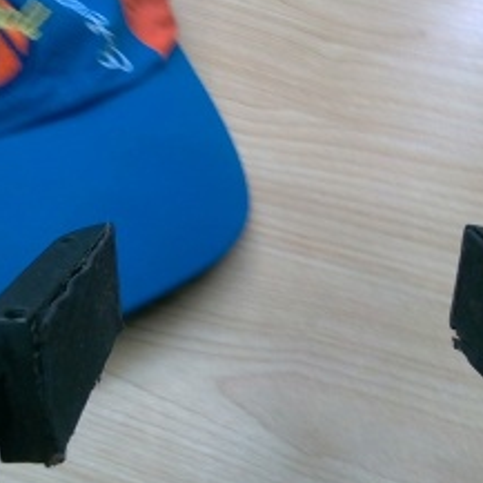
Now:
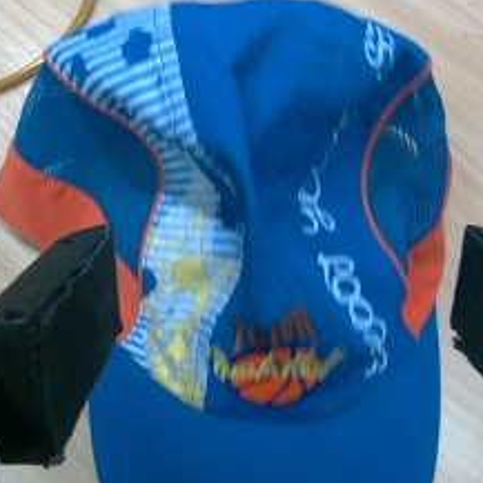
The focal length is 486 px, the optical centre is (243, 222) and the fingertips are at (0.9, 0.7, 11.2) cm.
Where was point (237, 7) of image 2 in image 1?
out of view
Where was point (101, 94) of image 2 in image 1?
out of view
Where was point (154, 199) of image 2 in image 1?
out of view
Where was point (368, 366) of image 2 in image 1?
[101, 56]
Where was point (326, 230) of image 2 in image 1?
out of view
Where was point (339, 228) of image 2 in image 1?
out of view
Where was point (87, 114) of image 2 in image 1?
out of view
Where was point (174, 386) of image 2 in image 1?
out of view
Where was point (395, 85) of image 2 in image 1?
out of view
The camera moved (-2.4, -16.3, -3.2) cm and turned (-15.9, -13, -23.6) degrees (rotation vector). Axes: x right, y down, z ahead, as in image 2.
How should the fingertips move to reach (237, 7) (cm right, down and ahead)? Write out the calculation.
Same point in image 1: out of view, so can't triangulate
Depth by eye ≈ 14.0 cm
Right of the camera = (x - centre x) × depth / focal length = (237 - 243) × 14.0 / 486 = -0.2 cm
Down from the camera = (y - centre y) × depth / focal length = (7 - 222) × 14.0 / 486 = -6.2 cm
Offset = (right, down, depth) - fingertips = (-0.2, -6.2, 14.0) - (0.9, 0.7, 11.2) = (-1.1, -6.9, 2.8) cm
Would the fingertips close on that exact spot? no
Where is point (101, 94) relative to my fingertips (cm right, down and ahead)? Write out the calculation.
Same point in image 1: out of view, so can't triangulate
Depth by eye ≈ 15.0 cm
Right of the camera = (x - centre x) × depth / focal length = (101 - 243) × 15.0 / 486 = -4.4 cm
Down from the camera = (y - centre y) × depth / focal length = (94 - 222) × 15.0 / 486 = -4.0 cm
Offset = (right, down, depth) - fingertips = (-4.4, -4.0, 15.0) - (0.9, 0.7, 11.2) = (-5.3, -4.7, 3.8) cm
Would the fingertips close on that exact spot? no
